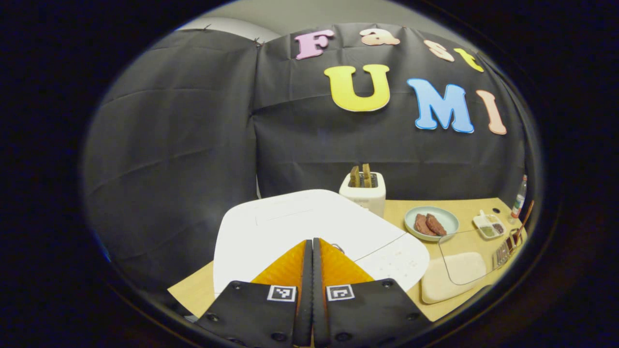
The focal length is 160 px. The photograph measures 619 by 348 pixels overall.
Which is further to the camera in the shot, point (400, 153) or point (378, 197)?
point (400, 153)

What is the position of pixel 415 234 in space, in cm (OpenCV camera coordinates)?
(33.7, 21.4, 37.8)

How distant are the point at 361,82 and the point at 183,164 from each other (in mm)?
995

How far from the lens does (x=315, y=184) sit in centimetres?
85.1

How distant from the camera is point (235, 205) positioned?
88.2 cm

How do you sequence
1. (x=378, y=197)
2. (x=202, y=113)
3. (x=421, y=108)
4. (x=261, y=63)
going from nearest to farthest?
(x=378, y=197) < (x=421, y=108) < (x=202, y=113) < (x=261, y=63)

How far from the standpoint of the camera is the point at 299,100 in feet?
2.535

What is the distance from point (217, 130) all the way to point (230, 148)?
15.1 centimetres

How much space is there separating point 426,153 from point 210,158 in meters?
1.088

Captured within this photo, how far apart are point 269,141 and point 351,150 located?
0.509 metres

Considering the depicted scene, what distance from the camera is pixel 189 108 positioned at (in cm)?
54.7

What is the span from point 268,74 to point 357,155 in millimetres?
888

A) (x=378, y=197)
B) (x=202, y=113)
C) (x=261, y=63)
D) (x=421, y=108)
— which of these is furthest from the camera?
(x=261, y=63)

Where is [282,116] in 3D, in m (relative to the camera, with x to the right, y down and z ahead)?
(-0.165, -0.402, 0.841)

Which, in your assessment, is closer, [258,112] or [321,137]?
[321,137]

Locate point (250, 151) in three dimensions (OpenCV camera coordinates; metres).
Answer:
(-0.400, -0.190, 0.966)

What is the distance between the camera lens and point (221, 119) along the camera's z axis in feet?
2.434

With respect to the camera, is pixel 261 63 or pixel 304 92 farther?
pixel 261 63

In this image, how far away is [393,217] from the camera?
20.64 inches

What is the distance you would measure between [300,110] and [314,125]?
0.133 meters

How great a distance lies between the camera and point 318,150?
78.9 cm

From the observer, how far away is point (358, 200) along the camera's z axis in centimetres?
41.5

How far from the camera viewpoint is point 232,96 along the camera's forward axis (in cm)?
77.6
